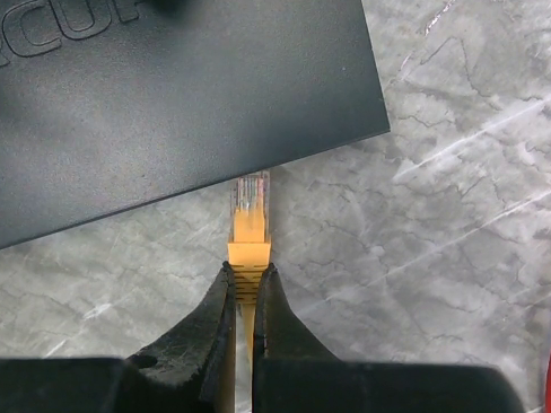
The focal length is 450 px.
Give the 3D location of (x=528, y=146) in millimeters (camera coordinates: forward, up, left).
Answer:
(141, 19, -79)

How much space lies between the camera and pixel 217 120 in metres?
0.115

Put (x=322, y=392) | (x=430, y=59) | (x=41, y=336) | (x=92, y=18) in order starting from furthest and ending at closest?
(x=41, y=336) → (x=430, y=59) → (x=92, y=18) → (x=322, y=392)

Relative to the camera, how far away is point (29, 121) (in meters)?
0.113

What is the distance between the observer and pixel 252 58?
113 mm

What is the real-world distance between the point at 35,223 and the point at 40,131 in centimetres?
2.5

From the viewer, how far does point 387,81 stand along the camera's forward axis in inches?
5.35

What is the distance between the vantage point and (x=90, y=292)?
0.153 meters

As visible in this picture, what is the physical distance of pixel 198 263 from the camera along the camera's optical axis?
0.492ft

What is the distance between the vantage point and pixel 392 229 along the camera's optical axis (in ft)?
0.483

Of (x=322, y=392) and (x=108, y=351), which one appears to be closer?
(x=322, y=392)

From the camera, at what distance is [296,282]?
0.498 feet

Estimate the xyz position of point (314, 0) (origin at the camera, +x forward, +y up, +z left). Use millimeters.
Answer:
(113, 52, -10)

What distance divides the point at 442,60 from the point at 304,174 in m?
0.053

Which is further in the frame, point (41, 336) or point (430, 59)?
point (41, 336)

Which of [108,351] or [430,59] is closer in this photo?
[430,59]

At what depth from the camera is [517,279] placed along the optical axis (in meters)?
0.152

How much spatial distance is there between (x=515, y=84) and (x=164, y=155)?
106mm

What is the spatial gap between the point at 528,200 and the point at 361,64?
7.5 cm

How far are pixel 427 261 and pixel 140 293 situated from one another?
0.325 feet

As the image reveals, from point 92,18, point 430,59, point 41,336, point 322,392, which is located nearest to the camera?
point 322,392

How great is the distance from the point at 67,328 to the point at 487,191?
0.499 ft

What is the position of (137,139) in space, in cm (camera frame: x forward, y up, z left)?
(11.5, 1.7, 3.6)
